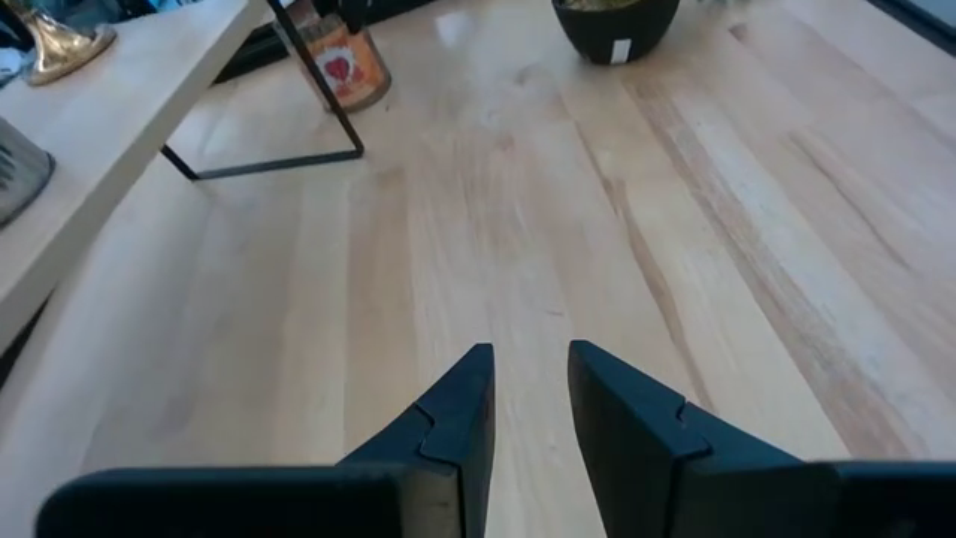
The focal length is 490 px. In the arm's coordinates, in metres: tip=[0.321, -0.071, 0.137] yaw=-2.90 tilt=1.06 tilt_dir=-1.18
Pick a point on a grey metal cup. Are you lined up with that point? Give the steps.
Grey metal cup: pixel (27, 163)
Going straight down, the gripper lands at: (585, 512)
Error right in the picture ≈ -0.222 m
Error up in the picture ≈ 0.123 m
Picture right, in the arm's axes = (cos(yaw), sin(yaw)) = (cos(-2.90), sin(-2.90)) = (-0.971, -0.239)
Picture up, in the arm's axes = (-sin(yaw), cos(yaw)) = (0.239, -0.971)
Move = error right × picture right + error up × picture up = -0.222 × (-0.971, -0.239) + 0.123 × (0.239, -0.971) = (0.245, -0.066) m
Goal = tip + move = (0.321, -0.071) + (0.245, -0.066) = (0.566, -0.137) m
Length of the move = √(0.245² + (-0.066)²) = 0.254 m
Lined up (within 0.02 m)? 0.254 ≥ 0.02, so no
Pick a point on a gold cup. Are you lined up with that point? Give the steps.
Gold cup: pixel (67, 47)
Going straight down, the gripper lands at: (585, 512)
Error right in the picture ≈ -0.290 m
Error up in the picture ≈ 0.263 m
Picture right, in the arm's axes = (cos(yaw), sin(yaw)) = (cos(-2.90), sin(-2.90)) = (-0.971, -0.239)
Picture up, in the arm's axes = (-sin(yaw), cos(yaw)) = (0.239, -0.971)
Move = error right × picture right + error up × picture up = -0.290 × (-0.971, -0.239) + 0.263 × (0.239, -0.971) = (0.344, -0.186) m
Goal = tip + move = (0.321, -0.071) + (0.344, -0.186) = (0.665, -0.257) m
Length of the move = √(0.344² + (-0.186)²) = 0.391 m
Lined up (within 0.02 m)? 0.391 ≥ 0.02, so no
